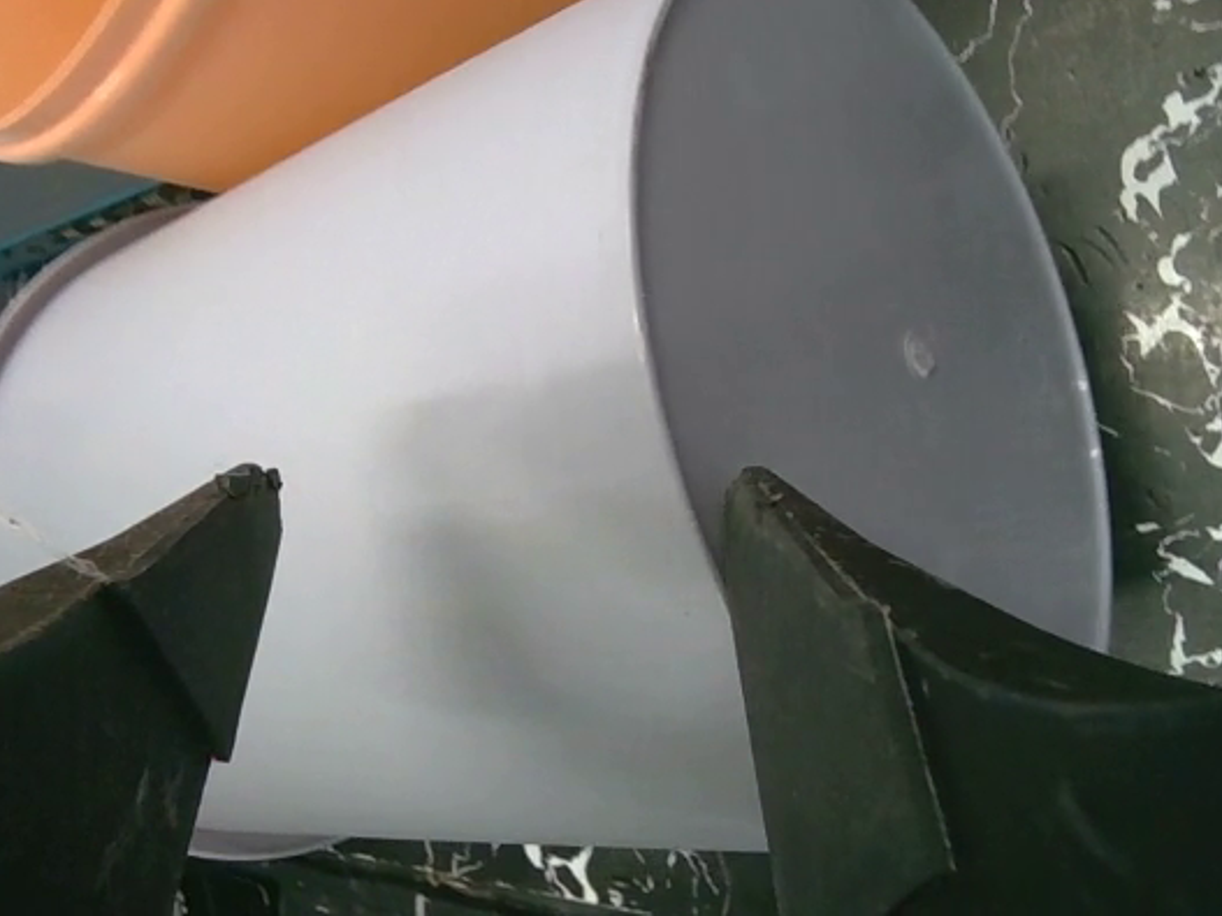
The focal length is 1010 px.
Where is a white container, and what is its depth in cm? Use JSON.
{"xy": [655, 265], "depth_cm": 16.0}
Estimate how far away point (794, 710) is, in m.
0.107
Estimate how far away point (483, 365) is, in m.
0.171
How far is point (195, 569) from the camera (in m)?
0.114
